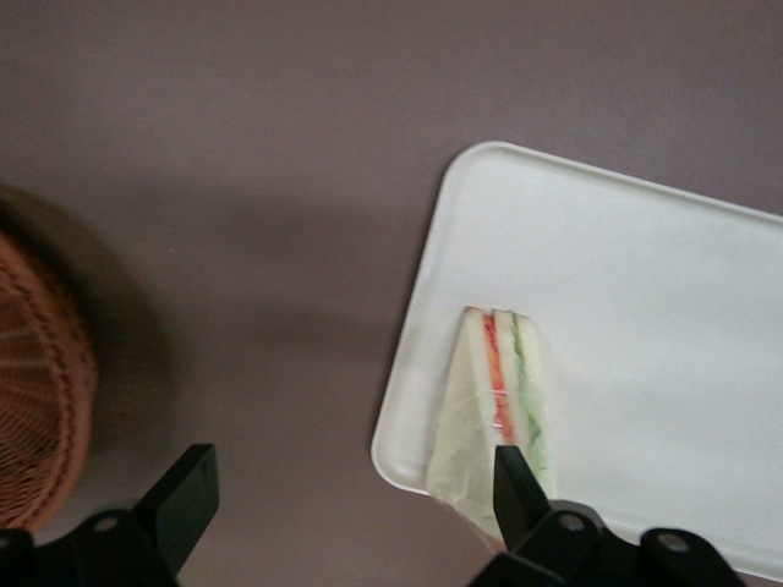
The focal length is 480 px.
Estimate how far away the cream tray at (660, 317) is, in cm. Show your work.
Real size: about 24.4 cm
Edge pixels: (580, 500), (657, 185)
Size in pixels = sqrt((657 - 580)^2 + (500 - 185)^2) = 324 px
Distance from the camera = focal length * real size / size in pixels = 480 * 24.4 / 324 = 36.1 cm
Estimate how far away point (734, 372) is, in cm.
34.3
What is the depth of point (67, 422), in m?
0.312
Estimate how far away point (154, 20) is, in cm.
30.5
